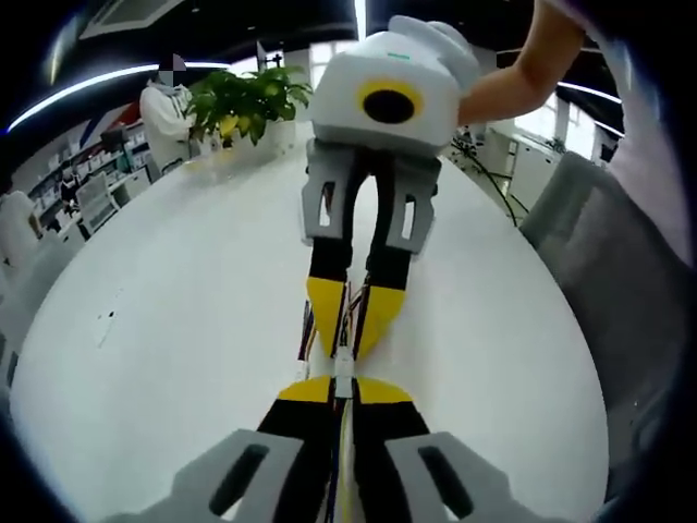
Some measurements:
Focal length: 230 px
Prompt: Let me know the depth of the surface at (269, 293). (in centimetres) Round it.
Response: 21 cm.

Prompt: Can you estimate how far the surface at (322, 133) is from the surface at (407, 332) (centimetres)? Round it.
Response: 16 cm.

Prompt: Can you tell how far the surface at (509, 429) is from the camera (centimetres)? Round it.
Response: 10 cm.

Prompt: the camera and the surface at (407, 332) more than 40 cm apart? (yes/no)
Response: No.

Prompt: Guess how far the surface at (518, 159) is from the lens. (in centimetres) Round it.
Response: 203 cm.

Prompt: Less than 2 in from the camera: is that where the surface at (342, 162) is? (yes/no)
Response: No.

